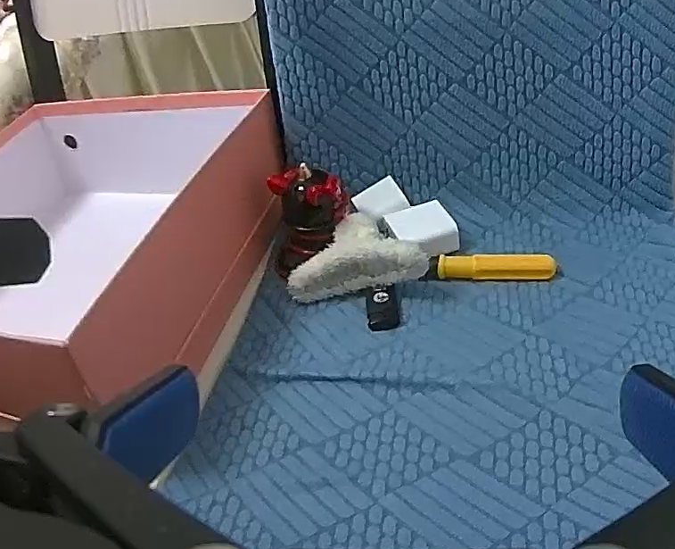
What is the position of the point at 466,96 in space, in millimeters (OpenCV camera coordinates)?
(109, -151, 543)

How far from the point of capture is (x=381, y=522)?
0.366 m

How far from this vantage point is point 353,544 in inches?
14.03

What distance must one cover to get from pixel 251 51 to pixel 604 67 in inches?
31.92

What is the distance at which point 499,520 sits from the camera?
352 mm

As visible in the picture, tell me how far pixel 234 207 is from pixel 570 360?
28.9cm

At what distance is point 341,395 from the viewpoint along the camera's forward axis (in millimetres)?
453

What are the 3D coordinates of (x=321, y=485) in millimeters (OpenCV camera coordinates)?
(-12, 130, 394)

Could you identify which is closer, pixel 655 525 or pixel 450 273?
pixel 655 525

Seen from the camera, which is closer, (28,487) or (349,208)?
(28,487)

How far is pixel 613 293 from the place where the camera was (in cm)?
48.6

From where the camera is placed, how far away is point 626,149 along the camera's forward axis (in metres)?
0.528

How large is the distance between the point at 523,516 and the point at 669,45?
0.381 meters

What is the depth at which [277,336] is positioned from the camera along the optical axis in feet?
1.675

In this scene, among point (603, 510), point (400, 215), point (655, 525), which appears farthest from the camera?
point (400, 215)

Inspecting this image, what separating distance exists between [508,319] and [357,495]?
18.4cm

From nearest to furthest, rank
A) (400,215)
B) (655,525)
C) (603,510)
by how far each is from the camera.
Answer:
(655,525)
(603,510)
(400,215)

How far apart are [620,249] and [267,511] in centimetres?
35.7

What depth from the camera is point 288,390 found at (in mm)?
464

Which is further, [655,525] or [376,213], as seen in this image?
[376,213]

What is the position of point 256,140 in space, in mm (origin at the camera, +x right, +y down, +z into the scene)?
(-72, -116, 570)

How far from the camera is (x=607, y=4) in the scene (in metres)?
0.464

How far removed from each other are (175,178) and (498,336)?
15.43 inches
